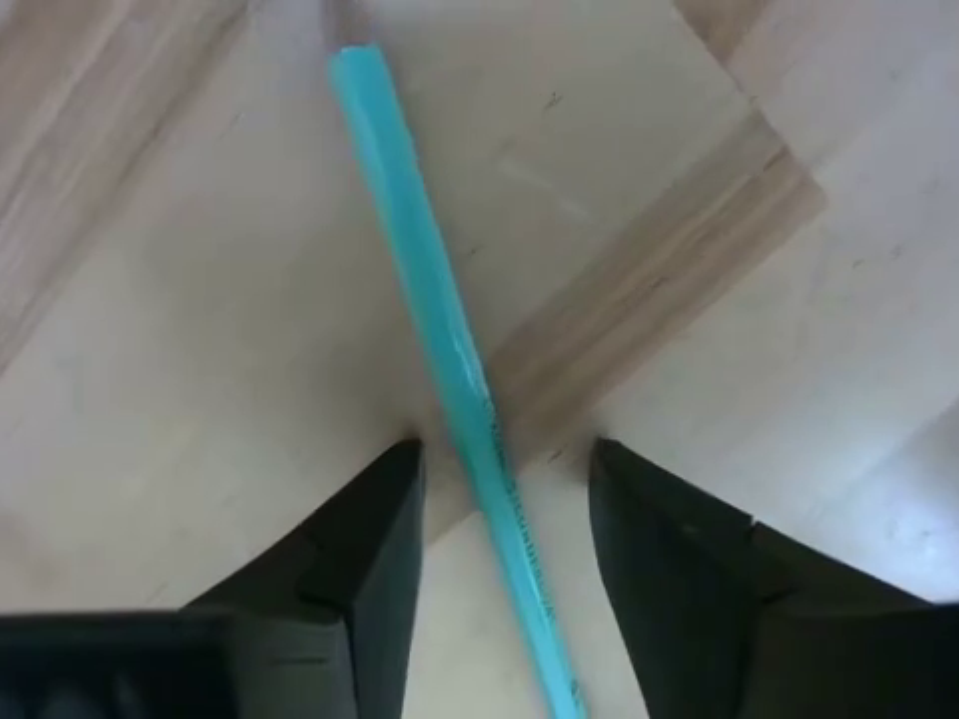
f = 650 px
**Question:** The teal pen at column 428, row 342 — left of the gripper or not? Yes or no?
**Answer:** yes

